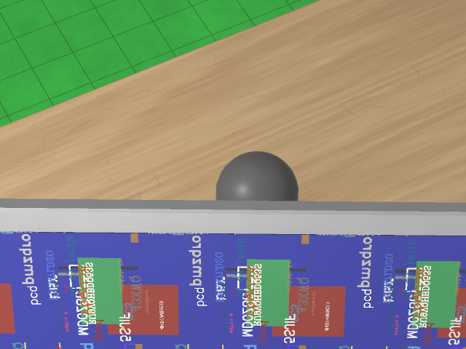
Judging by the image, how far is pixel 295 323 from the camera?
53.4 cm

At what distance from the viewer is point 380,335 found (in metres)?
0.536

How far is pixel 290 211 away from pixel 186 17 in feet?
4.788

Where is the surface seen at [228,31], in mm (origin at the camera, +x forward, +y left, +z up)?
(1937, 5, 184)

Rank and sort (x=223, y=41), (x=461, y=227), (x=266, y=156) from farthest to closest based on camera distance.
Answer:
(x=223, y=41), (x=266, y=156), (x=461, y=227)

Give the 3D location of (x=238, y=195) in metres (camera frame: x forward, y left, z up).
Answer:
(0.704, -0.003, -0.010)

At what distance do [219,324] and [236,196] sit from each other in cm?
17.5

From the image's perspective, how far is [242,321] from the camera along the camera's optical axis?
0.534m

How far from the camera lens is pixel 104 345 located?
54.1cm

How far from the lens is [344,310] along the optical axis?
531mm

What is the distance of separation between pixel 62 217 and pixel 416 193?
276 mm

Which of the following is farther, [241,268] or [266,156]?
[266,156]

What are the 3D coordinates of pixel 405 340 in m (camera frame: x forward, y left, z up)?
(0.537, -0.062, -0.059)

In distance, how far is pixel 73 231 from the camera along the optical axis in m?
0.517

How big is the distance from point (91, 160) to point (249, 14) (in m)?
1.216

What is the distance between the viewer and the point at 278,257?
0.520 metres

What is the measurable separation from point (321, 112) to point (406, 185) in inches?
2.43

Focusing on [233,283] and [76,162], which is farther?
[76,162]

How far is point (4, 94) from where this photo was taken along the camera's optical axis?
74.01 inches

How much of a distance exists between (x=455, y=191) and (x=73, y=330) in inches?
10.68

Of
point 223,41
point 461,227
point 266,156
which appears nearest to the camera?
point 461,227

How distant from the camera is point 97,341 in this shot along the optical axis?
21.25 inches
